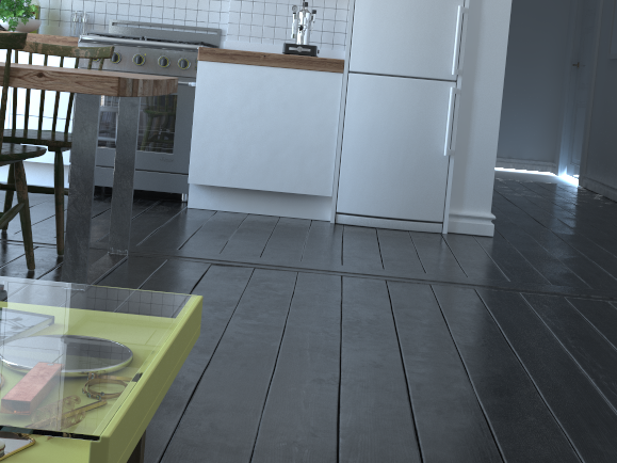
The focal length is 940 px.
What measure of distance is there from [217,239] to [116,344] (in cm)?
353

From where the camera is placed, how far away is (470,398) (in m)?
2.41

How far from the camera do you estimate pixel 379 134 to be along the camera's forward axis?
4.95 m

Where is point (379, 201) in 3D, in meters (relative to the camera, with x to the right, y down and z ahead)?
(0.38, -0.16, 5.01)

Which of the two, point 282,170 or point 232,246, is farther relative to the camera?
point 282,170

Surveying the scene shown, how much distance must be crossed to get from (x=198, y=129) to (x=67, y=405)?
438 centimetres

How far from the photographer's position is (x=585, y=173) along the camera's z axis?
851 cm

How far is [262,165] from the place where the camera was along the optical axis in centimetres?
503

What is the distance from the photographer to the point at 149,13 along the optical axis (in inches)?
226

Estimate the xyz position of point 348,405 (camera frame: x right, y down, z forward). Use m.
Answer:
(0.10, 0.41, 2.28)

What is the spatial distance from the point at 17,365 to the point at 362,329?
560 centimetres

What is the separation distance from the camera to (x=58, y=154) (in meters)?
3.62

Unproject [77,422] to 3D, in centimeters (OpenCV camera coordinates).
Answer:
(-211, 173, 879)

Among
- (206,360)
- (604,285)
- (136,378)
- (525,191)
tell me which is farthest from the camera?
(136,378)

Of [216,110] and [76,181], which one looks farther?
[216,110]

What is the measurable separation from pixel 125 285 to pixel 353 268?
3.35ft

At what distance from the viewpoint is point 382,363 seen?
2642mm

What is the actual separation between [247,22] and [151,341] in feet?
9.65

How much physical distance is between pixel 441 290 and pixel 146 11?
3.05 metres

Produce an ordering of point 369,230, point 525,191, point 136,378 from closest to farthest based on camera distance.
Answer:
point 369,230 → point 525,191 → point 136,378

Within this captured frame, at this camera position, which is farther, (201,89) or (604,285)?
(201,89)

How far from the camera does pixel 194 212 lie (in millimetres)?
5013

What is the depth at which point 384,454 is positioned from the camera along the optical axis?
6.59 feet
